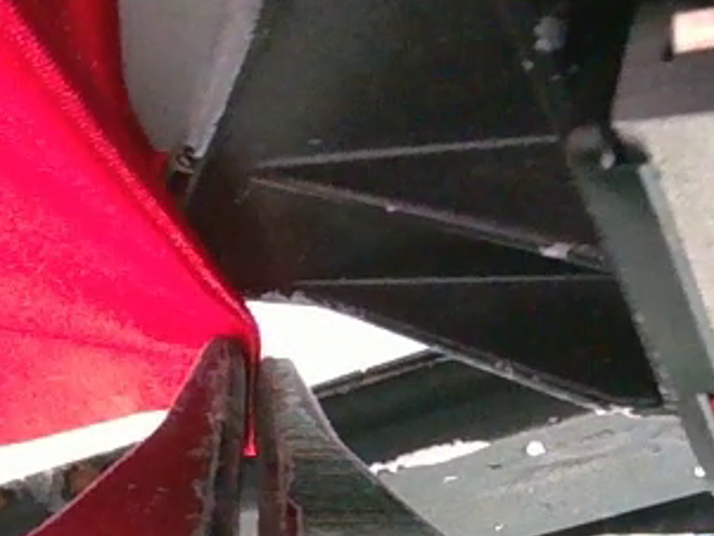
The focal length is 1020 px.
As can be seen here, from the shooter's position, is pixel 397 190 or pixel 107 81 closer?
pixel 397 190

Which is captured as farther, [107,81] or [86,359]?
[86,359]

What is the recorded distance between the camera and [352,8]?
96 mm

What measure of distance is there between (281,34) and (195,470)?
0.04 metres

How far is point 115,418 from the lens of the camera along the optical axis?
0.19m

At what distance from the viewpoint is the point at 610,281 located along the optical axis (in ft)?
0.37

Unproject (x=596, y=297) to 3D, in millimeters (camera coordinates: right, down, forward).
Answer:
(26, 3, 114)

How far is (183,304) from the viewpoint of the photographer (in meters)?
0.16

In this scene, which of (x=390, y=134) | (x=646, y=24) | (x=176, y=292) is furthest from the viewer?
(x=176, y=292)

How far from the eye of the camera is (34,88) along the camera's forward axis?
0.438 feet

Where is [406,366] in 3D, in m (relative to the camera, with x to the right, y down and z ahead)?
(0.009, 0.018, 0.193)

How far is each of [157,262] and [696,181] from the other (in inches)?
4.09

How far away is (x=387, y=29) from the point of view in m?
0.10

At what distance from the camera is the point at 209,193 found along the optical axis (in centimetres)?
13.2

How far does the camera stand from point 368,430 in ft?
0.67

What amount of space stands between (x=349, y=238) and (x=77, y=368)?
7.1cm

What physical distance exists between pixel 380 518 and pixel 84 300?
91 millimetres

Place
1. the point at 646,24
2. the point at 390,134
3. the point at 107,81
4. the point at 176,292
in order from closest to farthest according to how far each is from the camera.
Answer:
the point at 646,24 < the point at 390,134 < the point at 107,81 < the point at 176,292

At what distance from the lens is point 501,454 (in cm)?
20.9

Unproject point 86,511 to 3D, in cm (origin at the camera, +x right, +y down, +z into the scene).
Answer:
(-2.3, 2.1, 8.6)

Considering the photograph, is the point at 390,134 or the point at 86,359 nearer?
the point at 390,134

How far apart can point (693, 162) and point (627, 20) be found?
0.01 meters
